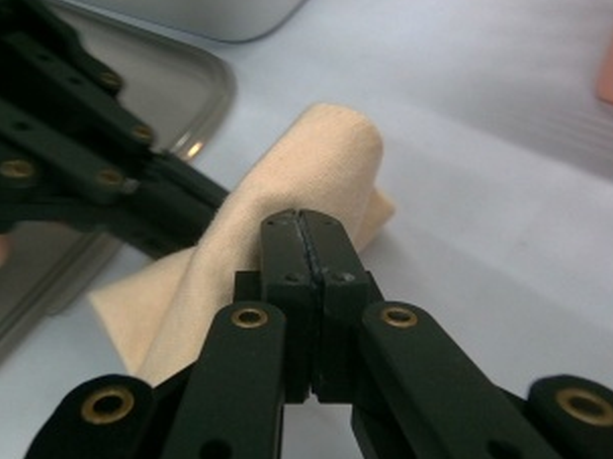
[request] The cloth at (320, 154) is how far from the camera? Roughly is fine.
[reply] About 9 cm from the camera.
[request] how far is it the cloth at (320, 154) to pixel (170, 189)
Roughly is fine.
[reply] It comes to 5 cm.
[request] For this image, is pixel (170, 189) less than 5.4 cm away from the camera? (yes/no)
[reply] no
